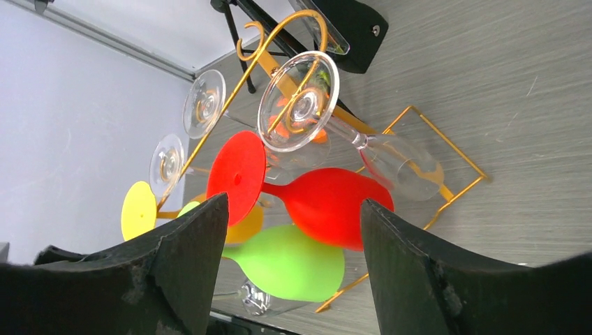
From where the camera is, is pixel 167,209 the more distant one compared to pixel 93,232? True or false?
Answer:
True
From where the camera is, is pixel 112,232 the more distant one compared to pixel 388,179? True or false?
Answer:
True
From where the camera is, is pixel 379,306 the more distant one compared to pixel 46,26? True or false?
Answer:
False
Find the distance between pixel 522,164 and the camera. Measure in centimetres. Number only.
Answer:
39.5
